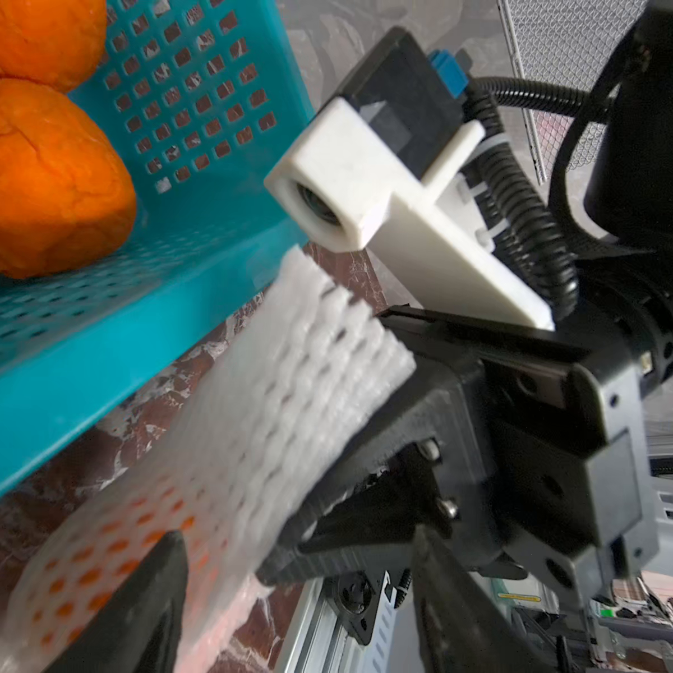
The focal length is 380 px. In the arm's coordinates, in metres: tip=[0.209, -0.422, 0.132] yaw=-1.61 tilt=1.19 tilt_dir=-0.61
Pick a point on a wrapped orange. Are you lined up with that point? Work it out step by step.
Wrapped orange: at (111, 559)
Where the gripper would land if lowered straight down: (253, 546)
Offset right in the picture ≈ -0.020 m
Offset up in the picture ≈ -0.003 m
Picture right, in the arm's axes = (cos(yaw), sin(yaw)) = (cos(-1.61), sin(-1.61)) = (-0.039, -0.999)
Picture up, in the arm's axes = (-sin(yaw), cos(yaw)) = (0.999, -0.039)
Move = offset right × picture right + offset up × picture up = -0.020 × (-0.039, -0.999) + (-0.003) × (0.999, -0.039) = (-0.002, 0.020) m
Goal = tip + move = (0.209, -0.422) + (-0.002, 0.020) = (0.207, -0.402) m
Distance to move = √((-0.002)² + 0.020²) = 0.02010 m
Lined up (within 0.02 m)? 0.02010 ≥ 0.02, so no
